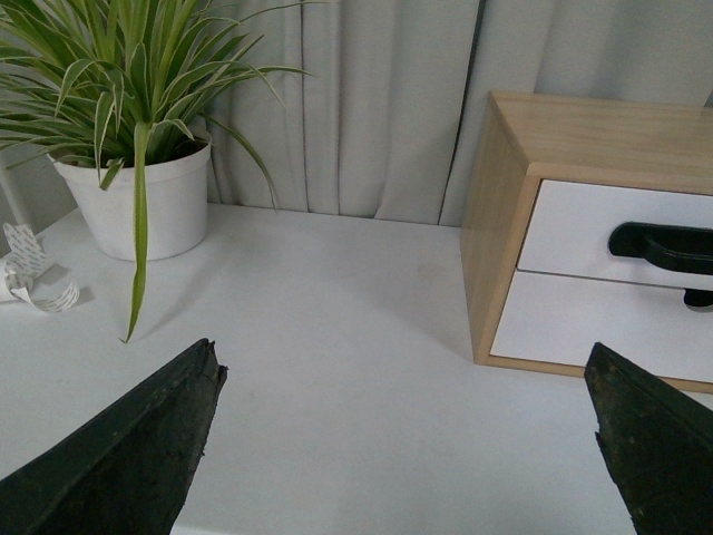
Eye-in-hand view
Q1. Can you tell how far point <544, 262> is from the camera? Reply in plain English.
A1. It's 0.369m away.

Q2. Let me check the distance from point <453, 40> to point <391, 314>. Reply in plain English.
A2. Approximately 0.339m.

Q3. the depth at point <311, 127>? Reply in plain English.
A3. Estimated at 0.634m.

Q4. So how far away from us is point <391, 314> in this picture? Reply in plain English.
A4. 0.520m from the camera.

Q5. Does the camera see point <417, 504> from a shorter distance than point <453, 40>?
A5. yep

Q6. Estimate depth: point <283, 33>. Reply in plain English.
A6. 0.554m, roughly.

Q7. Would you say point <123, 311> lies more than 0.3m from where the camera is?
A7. yep

